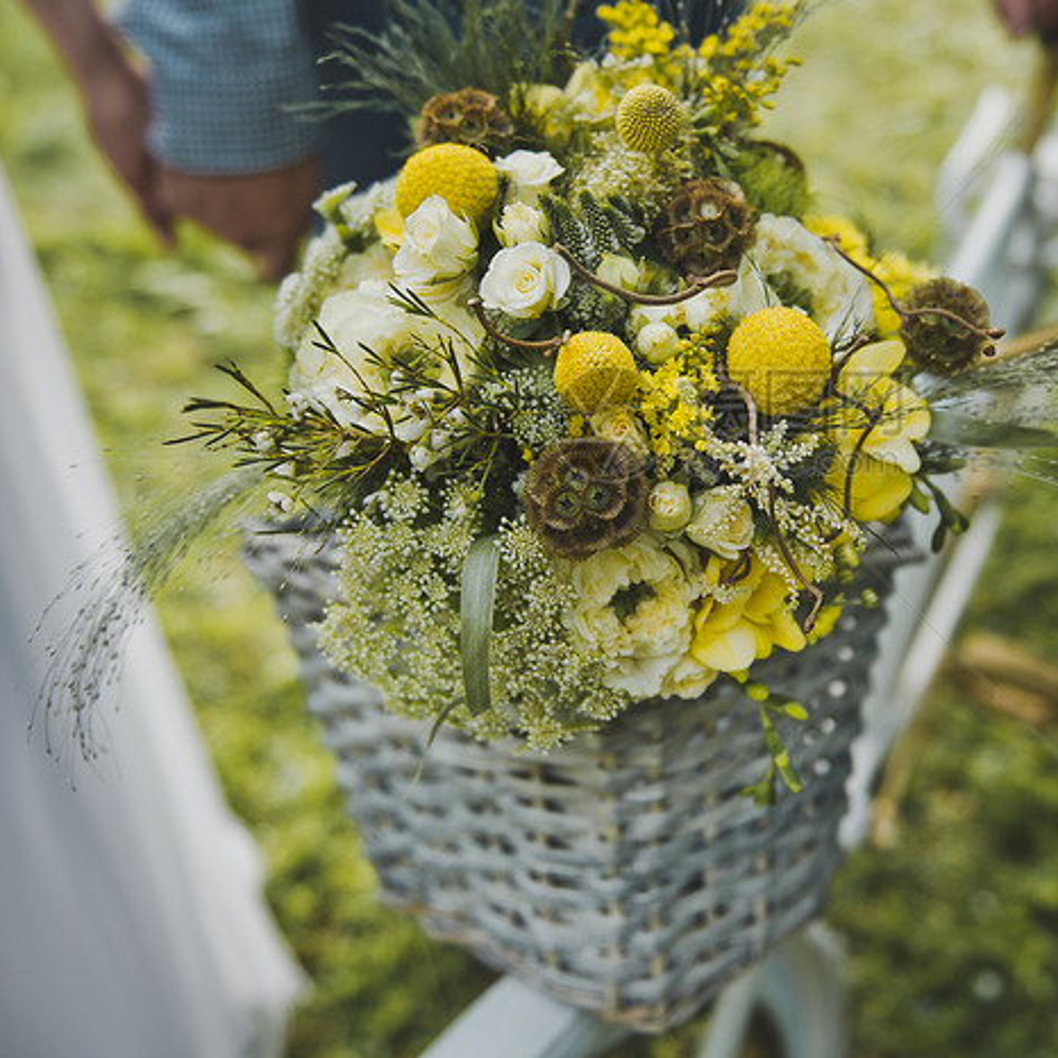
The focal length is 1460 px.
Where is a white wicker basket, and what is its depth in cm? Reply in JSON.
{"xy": [598, 818], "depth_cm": 55.5}
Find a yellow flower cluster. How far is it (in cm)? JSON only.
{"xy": [707, 64], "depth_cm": 56.9}
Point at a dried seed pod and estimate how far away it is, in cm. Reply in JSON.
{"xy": [586, 496], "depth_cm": 46.4}
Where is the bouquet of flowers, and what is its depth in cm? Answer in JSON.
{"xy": [650, 475], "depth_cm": 48.8}
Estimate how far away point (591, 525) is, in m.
0.46
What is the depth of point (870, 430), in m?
0.49
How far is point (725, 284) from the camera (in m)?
0.51
